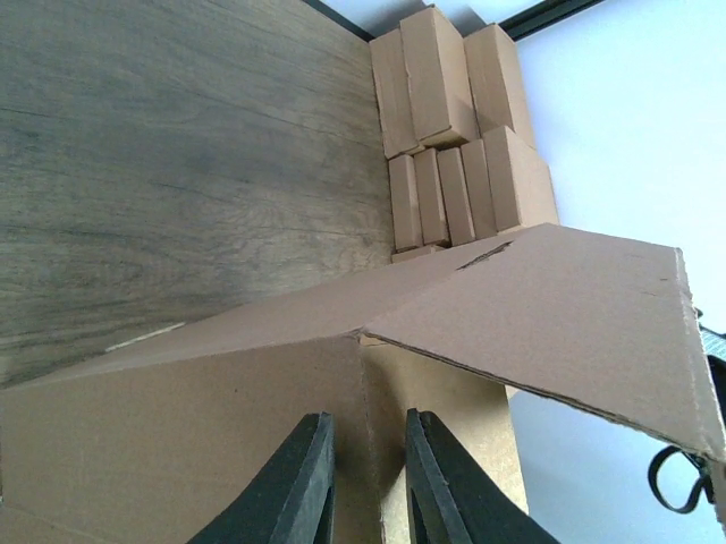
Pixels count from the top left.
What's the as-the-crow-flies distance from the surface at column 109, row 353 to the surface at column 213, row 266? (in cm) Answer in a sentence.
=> In the real scene, the surface at column 109, row 353 and the surface at column 213, row 266 are separated by 10.9 cm, point to point.
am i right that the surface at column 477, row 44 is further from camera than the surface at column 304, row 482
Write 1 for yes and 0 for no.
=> 1
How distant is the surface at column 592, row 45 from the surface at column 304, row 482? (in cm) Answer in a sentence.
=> In the real scene, the surface at column 304, row 482 and the surface at column 592, row 45 are separated by 81.5 cm, point to point.
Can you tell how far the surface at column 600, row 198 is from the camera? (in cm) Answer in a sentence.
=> In camera coordinates, the surface at column 600, row 198 has a depth of 68.8 cm.
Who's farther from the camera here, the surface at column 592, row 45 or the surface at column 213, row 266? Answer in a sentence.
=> Looking at the surface at column 592, row 45 and the surface at column 213, row 266, the one further back is the surface at column 592, row 45.
